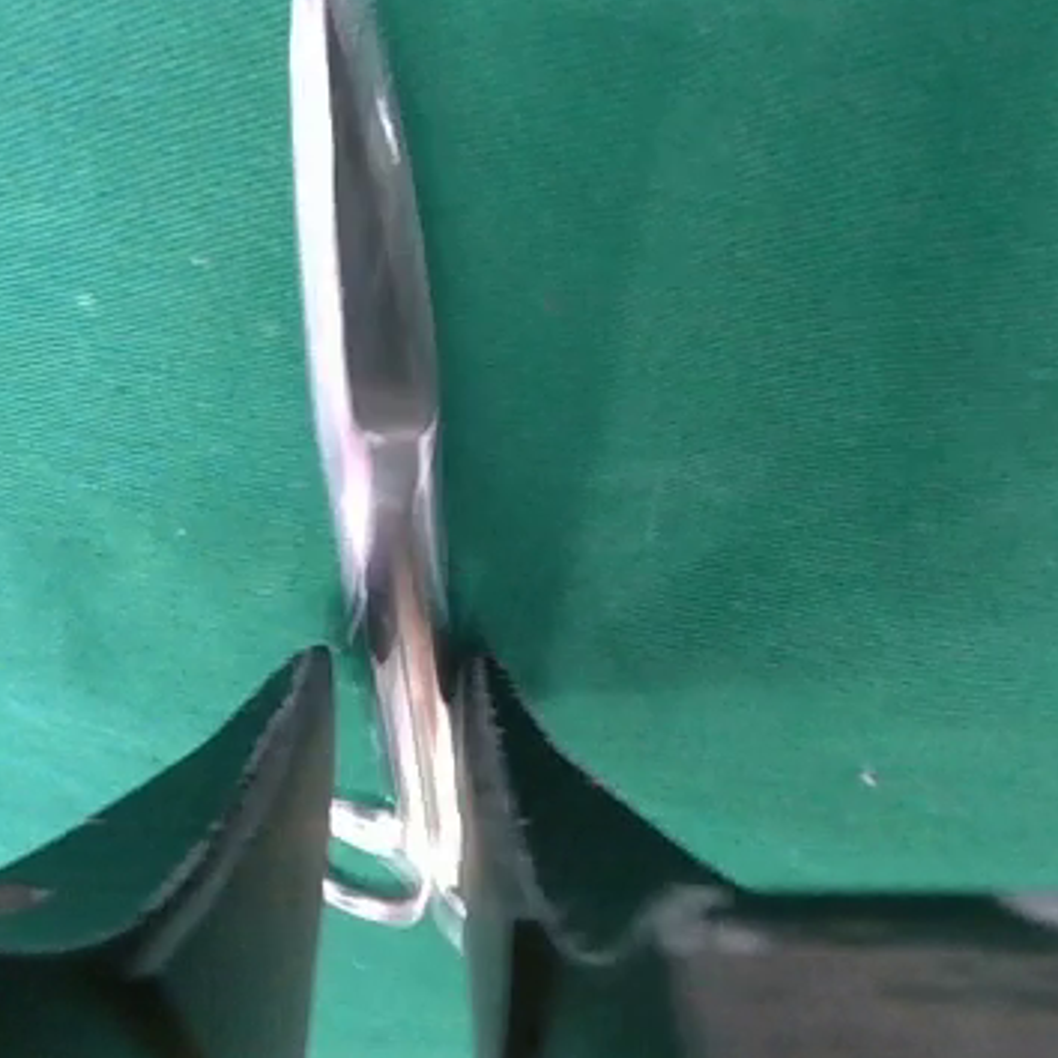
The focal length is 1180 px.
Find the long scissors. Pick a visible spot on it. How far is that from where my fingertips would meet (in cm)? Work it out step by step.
Where the fingertips would meet: pixel (402, 675), depth ≈ 14.9 cm
Long scissors: pixel (360, 234), depth ≈ 10.7 cm
Forward = object depth - fingertip depth = 10.7 - 14.9 = -4.2 cm
Right of the fingertips ≈ -0.2 cm
Down from the fingertips ≈ -4.5 cm
Total distance = sqrt(forward^2 + right^2 + down^2) = sqrt((-4.2)^2 + (-0.2)^2 + (-4.5)^2) = 6.2 cm
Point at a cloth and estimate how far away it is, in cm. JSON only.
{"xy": [910, 183], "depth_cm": 9.2}
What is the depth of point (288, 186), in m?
0.107
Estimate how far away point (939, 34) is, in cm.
8.4
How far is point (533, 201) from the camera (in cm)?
10.2
